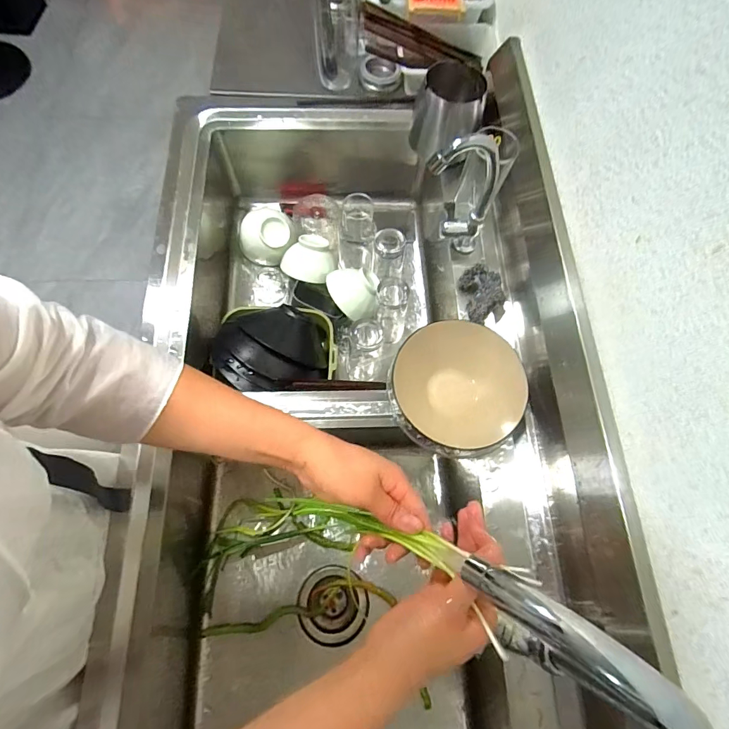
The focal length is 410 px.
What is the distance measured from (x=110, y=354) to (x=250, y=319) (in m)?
0.346

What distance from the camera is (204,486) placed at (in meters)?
0.698

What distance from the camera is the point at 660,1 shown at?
1.274 ft

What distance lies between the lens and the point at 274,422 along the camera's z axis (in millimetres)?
353

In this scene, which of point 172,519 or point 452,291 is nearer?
point 172,519

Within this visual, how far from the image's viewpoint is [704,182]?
13.54 inches

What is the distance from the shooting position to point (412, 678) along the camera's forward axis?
0.284m

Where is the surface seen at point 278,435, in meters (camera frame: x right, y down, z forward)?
(-0.074, 0.060, 0.351)

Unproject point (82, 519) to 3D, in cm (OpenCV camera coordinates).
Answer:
(-28.3, 15.5, 41.3)

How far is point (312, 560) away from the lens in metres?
0.678

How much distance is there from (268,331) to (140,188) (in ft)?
4.043

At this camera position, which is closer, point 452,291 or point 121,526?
point 121,526

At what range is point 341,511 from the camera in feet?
1.239

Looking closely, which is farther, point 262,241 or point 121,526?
point 262,241

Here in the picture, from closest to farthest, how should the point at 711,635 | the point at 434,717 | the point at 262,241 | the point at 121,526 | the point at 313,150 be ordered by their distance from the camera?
the point at 711,635
the point at 121,526
the point at 434,717
the point at 262,241
the point at 313,150

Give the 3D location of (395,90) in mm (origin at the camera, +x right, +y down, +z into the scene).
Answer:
(58, -518, 777)

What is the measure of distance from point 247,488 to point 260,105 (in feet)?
2.246

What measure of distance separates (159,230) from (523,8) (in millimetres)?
691

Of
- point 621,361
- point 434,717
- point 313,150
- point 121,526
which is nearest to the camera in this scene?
point 621,361

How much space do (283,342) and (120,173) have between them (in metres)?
1.359

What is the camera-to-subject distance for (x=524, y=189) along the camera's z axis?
66.0 centimetres

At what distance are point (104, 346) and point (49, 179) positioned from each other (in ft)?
5.597

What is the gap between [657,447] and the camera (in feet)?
1.316
